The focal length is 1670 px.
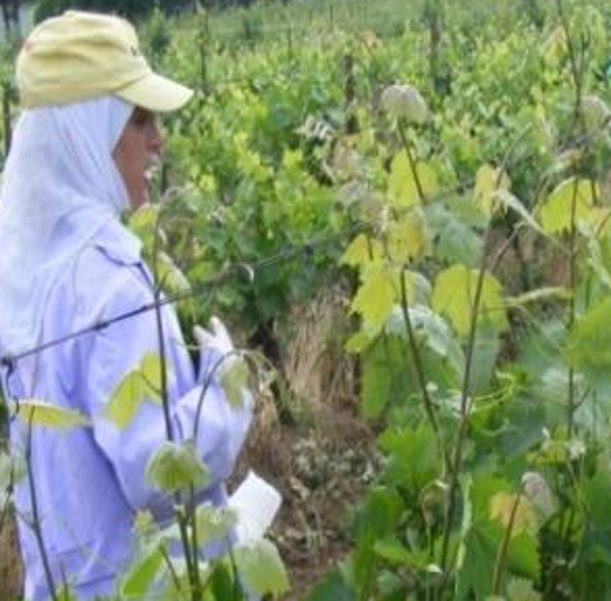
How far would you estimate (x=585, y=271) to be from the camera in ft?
8.63

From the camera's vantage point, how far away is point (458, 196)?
2520mm

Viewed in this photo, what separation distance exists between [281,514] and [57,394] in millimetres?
3280

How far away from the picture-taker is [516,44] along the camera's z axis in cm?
1291

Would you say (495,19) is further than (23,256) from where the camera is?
Yes

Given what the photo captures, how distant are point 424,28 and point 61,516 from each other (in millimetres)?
17083

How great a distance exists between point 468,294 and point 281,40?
67.3ft

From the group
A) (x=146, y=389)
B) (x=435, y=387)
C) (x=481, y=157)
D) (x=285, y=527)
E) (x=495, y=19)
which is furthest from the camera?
(x=495, y=19)

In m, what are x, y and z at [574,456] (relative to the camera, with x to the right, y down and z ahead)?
(0.37, 0.21, 2.28)

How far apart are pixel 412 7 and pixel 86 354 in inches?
1139

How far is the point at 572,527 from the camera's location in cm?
240

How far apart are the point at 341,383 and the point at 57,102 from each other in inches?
160

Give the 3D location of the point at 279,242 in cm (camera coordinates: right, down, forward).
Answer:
(-10, -22, 634)

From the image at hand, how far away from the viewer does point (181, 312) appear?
3427mm

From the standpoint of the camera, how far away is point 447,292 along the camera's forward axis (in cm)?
212

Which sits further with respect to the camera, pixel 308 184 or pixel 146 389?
pixel 308 184

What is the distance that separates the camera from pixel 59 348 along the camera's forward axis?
258cm

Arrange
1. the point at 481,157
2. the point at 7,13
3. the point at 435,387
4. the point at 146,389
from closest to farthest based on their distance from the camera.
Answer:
the point at 146,389, the point at 435,387, the point at 481,157, the point at 7,13

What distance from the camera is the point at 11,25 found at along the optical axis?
176 feet

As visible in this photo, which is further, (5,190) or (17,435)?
(5,190)

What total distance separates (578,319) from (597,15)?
40.8 feet

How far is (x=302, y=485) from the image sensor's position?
234 inches

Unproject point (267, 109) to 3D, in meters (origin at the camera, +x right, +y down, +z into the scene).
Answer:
(-0.21, -1.03, 9.15)
